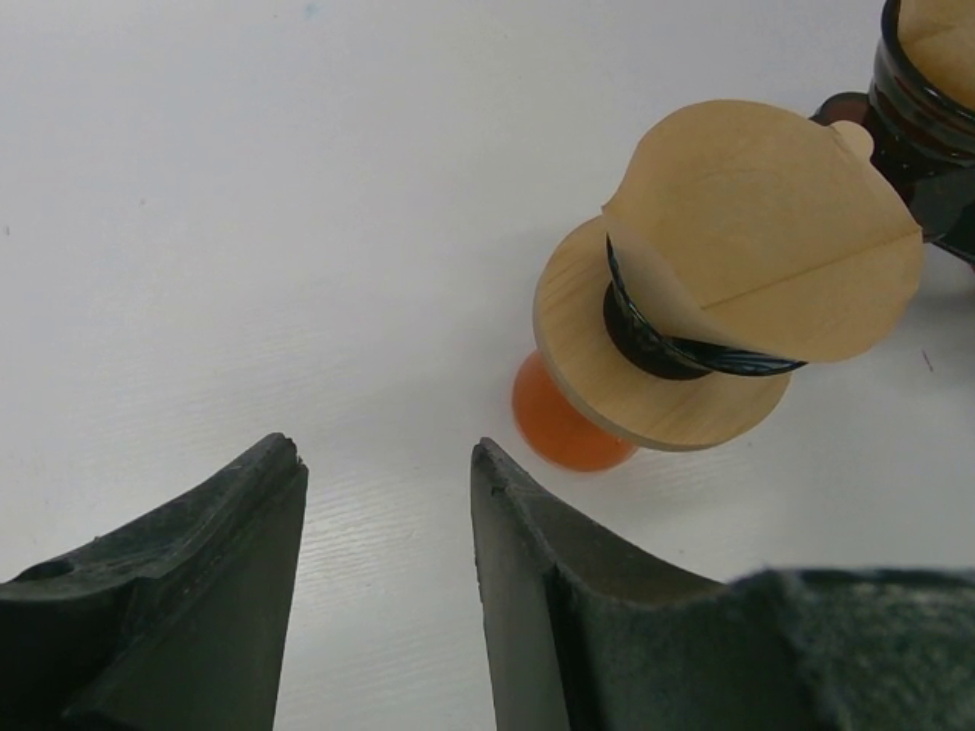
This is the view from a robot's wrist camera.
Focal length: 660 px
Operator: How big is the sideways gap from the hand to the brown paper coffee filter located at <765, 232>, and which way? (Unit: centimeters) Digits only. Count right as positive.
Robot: 13
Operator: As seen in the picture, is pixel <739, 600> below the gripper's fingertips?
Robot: yes
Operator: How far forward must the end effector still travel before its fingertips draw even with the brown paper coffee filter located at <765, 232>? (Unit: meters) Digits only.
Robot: 0.10
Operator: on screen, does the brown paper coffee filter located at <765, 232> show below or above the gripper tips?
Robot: above
